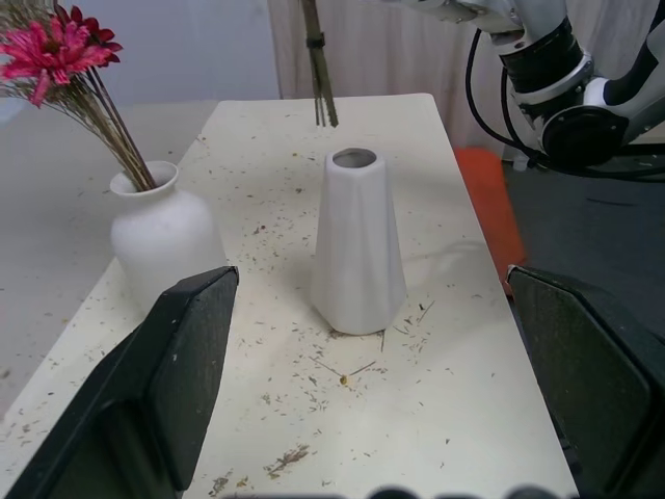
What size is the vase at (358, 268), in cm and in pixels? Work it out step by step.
Actual span ≈ 13.8 cm
Edges: (358, 149), (358, 334)
Span in the image = 334 − 149 = 185 px
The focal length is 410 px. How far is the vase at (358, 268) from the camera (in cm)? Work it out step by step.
Distance from the camera = focal length × actual span ÷ span in the image = 410 × 13.8 ÷ 185 = 30.6 cm
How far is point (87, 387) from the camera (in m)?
0.061
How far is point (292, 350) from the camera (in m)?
0.316
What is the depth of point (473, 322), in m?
0.329
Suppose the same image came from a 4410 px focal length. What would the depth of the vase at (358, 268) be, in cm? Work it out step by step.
Distance from the camera = focal length × actual span ÷ span in the image = 4410 × 13.8 ÷ 185 = 329.0 cm
